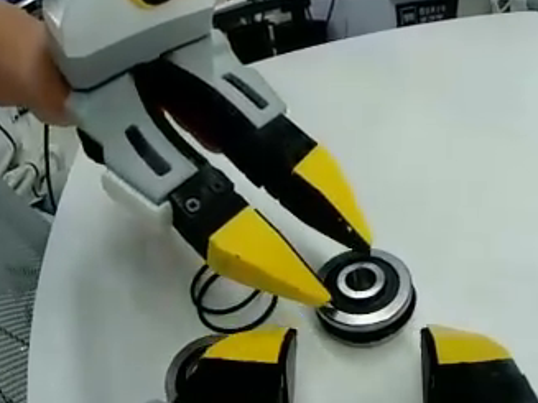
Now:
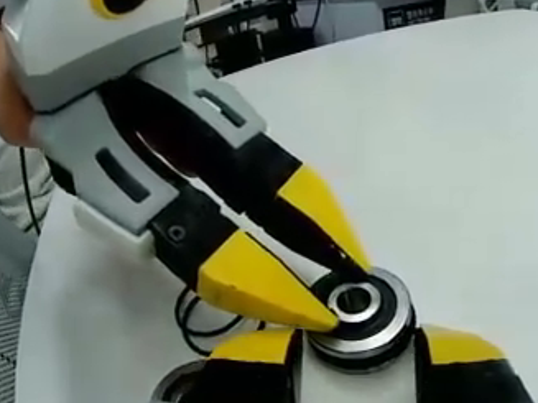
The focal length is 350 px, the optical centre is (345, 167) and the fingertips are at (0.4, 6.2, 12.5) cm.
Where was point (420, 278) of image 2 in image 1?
[422, 266]
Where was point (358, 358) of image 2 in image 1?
[361, 331]
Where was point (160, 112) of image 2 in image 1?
[188, 93]
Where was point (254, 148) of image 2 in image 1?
[274, 129]
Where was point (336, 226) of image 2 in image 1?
[346, 203]
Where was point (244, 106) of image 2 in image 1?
[267, 89]
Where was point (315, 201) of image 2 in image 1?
[327, 179]
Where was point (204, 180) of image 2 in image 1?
[227, 155]
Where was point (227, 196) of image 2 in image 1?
[248, 171]
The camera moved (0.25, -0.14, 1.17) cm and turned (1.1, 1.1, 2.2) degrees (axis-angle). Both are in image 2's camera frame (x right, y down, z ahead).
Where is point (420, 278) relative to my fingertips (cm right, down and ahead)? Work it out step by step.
In image 1: (422, 266)
Lens distortion: small
Without the rotation = (422, 266) rotated by (-1.1, -1.1, -2.2) degrees = (419, 270)
Disparity in y = 270 − 278 = -8 px, too small to triangulate
Depth by eye ≈ 15.1 cm
Right of the camera ≈ 3.4 cm
Down from the camera ≈ 5.1 cm
Offset = (right, down, depth) − fingertips = (3.4, 5.1, 15.1) − (0.4, 6.2, 12.5) = (3.0, -1.1, 2.6) cm
Is that point where the fingertips would close? no
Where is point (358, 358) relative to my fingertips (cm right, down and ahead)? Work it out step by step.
In image 1: (361, 331)
Lens distortion: too large to triangulate
Depth by eye ≈ 10.9 cm
Right of the camera ≈ 0.4 cm
Down from the camera ≈ 6.7 cm
Offset = (right, down, depth) − fingertips = (0.4, 6.7, 10.9) − (0.4, 6.2, 12.5) = (0.0, 0.5, -1.6) cm
Is that point where the fingertips would close? yes
